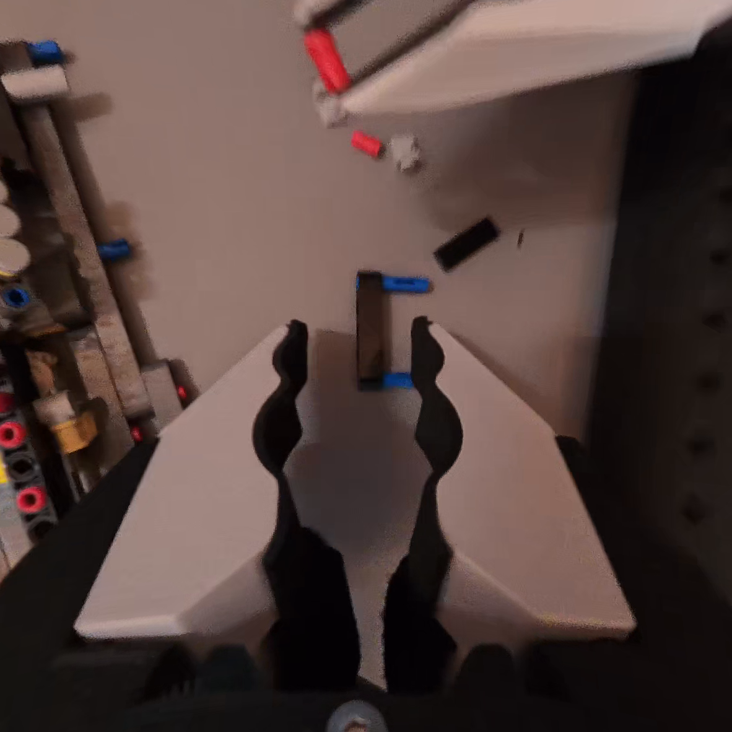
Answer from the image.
- Depth comparison between the point at (497, 441) and the point at (114, 47): which is farther?
a. the point at (114, 47)
b. the point at (497, 441)
- a
- Depth comparison between the point at (514, 457) and the point at (73, 107): which is farther?
a. the point at (514, 457)
b. the point at (73, 107)
- b
- Depth comparison between the point at (185, 635) and the point at (61, 160): which is farther?
a. the point at (61, 160)
b. the point at (185, 635)
- a
- What depth does the camera see the point at (659, 21) at?
a. 8.9 cm
b. 13.5 cm
- a
- Please compute the straight-line distance between the point at (659, 21) and the point at (61, 160).
a. 30.3 cm
b. 15.4 cm
- b
- Taking depth into account, what's the distance between the point at (497, 441) and the point at (514, 457)?
- 0.5 cm
